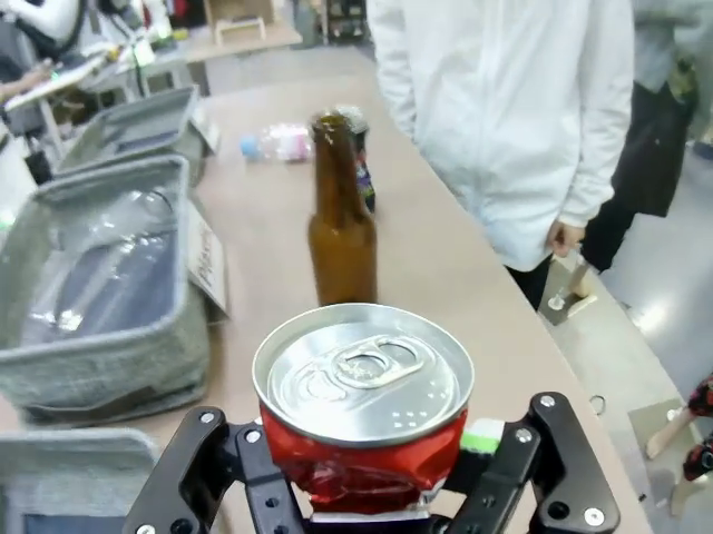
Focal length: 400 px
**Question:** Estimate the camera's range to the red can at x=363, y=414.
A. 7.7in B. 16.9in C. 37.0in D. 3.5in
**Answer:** D.

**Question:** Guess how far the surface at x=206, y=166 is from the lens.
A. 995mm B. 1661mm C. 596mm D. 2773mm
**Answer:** C.

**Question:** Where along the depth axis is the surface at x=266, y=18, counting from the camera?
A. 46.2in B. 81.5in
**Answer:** B.

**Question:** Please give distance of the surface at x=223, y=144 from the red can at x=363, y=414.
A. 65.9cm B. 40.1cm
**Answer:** A.

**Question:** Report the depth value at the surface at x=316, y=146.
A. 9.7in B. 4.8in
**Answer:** A.

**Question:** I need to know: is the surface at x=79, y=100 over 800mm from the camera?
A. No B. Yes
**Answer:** B.

